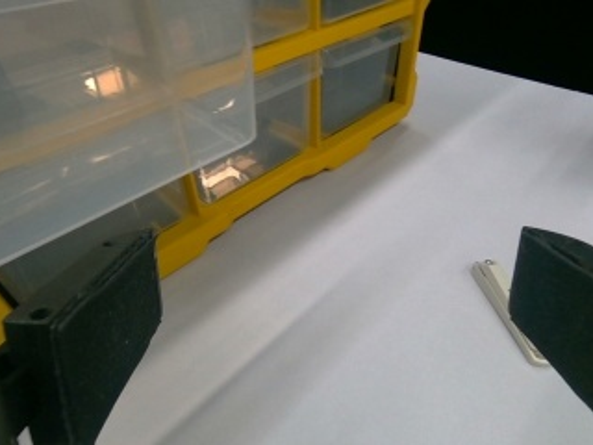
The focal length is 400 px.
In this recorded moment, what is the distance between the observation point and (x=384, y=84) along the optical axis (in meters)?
0.383

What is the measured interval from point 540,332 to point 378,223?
0.726 feet

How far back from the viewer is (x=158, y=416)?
0.199 meters

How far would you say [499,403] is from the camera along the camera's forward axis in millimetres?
203

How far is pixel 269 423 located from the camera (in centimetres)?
19.6

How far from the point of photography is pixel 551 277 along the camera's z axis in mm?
81

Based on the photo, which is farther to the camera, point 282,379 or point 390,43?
point 390,43

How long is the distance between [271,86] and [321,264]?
0.123 meters

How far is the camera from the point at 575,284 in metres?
0.075

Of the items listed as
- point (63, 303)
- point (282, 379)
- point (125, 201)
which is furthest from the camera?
point (282, 379)

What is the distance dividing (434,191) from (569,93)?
27.5 centimetres

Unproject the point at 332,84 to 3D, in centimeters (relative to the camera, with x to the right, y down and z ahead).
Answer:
(2.9, -11.3, 32.8)

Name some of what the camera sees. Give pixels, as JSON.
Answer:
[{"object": "strip", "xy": [504, 306]}]

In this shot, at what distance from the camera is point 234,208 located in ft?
0.954

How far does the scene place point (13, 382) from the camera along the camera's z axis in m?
0.056

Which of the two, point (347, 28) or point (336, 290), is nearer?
point (336, 290)

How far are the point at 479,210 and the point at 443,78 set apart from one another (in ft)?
0.866

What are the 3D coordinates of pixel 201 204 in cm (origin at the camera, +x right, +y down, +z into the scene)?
(-6.7, -1.2, 27.9)
